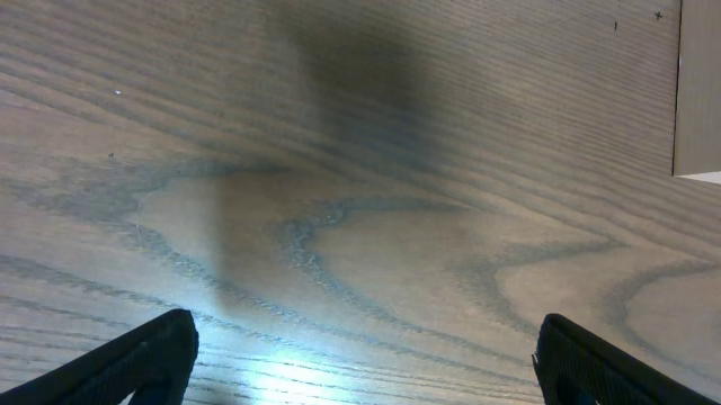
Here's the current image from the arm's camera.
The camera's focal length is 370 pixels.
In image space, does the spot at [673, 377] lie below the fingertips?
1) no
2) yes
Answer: 2) yes
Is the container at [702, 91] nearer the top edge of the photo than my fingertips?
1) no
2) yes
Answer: 2) yes
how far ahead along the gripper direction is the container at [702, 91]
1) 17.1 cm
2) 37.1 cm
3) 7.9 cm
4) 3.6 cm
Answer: 1) 17.1 cm
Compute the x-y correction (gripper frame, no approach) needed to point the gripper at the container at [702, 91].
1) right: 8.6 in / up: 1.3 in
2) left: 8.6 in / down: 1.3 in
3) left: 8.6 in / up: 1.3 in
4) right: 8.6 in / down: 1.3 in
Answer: 1) right: 8.6 in / up: 1.3 in
